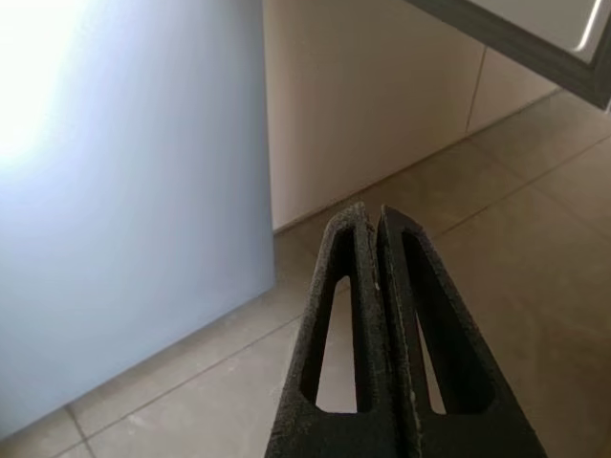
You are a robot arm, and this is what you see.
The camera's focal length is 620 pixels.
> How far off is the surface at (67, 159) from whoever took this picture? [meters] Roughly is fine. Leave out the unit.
0.83
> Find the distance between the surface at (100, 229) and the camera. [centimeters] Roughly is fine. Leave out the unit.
93
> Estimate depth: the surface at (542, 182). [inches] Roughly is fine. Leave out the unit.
62
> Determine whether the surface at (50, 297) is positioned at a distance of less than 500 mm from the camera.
Nope.
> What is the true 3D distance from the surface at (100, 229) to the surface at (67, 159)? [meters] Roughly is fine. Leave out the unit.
0.14
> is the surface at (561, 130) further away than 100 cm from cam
Yep.
